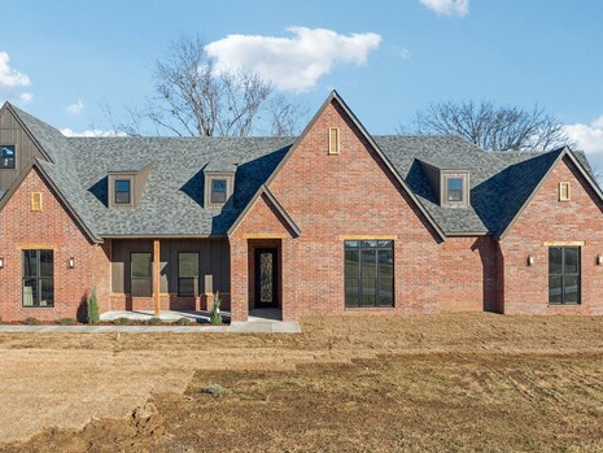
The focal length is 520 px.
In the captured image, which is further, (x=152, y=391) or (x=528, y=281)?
(x=528, y=281)

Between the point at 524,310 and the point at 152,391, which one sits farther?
the point at 524,310

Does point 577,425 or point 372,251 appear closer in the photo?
point 577,425

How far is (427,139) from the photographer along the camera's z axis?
1100 inches

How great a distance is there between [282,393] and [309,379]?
52.6 inches

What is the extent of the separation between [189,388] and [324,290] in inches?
420

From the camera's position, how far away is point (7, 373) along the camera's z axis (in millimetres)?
12957

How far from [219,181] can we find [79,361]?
11299 millimetres

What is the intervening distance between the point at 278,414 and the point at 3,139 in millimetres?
19630

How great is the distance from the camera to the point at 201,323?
66.3ft

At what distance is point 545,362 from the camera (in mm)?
15062

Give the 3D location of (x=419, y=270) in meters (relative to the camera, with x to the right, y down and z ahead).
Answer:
(4.93, 1.84, 22.37)

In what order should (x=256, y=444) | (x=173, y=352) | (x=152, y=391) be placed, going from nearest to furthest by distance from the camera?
1. (x=256, y=444)
2. (x=152, y=391)
3. (x=173, y=352)

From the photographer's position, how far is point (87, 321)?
20.3 m

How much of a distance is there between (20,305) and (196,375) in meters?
11.6

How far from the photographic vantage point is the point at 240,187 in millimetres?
24185

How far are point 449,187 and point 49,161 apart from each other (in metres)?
18.3

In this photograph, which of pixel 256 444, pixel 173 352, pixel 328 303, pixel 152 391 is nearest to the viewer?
pixel 256 444

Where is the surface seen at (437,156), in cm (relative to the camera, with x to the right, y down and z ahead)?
(674, -350, 2645)

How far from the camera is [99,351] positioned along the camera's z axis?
51.2 ft

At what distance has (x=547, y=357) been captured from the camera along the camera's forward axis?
51.7 feet

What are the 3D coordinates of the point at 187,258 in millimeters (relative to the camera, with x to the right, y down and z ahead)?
(-5073, 1436, 22841)

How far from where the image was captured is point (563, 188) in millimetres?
23114
